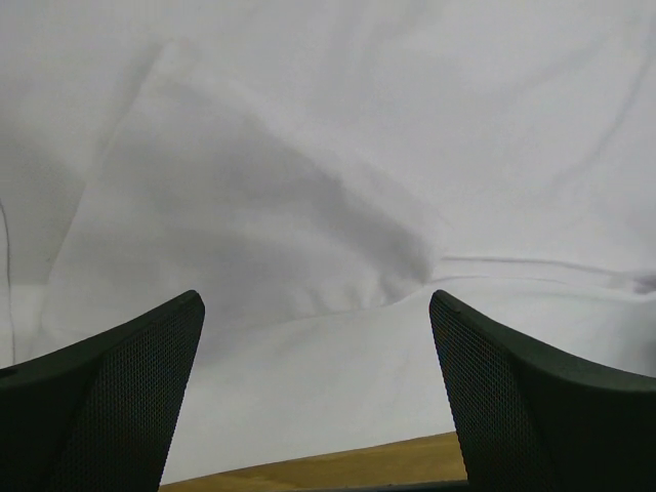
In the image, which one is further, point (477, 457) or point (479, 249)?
point (479, 249)

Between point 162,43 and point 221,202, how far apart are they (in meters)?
0.071

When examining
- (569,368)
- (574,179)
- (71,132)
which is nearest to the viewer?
(569,368)

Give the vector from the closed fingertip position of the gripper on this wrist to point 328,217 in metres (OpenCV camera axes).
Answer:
(0.005, -0.036, 0.065)

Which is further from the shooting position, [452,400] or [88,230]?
[88,230]

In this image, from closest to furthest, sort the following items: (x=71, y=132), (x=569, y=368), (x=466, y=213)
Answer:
(x=569, y=368), (x=71, y=132), (x=466, y=213)

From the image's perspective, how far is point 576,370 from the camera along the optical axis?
0.076 m

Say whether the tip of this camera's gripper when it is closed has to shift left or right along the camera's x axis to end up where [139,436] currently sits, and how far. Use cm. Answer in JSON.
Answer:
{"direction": "left", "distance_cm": 4.3}

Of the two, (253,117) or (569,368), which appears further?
(253,117)

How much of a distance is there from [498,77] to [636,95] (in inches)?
4.41

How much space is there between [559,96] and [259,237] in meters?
0.198

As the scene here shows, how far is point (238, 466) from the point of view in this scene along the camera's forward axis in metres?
0.240

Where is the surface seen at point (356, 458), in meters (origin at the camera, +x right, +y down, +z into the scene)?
(0.017, 0.141, 0.271)

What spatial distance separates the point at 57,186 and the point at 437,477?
12.35 inches

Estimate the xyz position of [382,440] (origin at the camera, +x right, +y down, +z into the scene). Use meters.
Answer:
(0.036, 0.129, 0.272)

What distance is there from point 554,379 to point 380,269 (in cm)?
16.4

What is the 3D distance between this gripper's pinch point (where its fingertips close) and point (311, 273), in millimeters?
71

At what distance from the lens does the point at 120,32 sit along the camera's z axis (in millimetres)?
161

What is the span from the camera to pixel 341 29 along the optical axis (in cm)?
18.9

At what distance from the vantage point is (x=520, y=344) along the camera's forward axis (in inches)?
3.64

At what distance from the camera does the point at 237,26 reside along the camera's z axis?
17.4 cm

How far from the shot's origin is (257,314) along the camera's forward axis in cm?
21.6

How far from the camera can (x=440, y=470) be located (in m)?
0.304

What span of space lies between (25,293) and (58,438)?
136 mm

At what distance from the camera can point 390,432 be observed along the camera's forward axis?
0.894ft

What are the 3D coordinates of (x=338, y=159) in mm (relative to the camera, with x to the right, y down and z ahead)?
(4, -47, 206)

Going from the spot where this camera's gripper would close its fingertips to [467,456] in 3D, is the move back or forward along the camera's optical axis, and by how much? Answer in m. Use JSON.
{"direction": "back", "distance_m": 0.038}
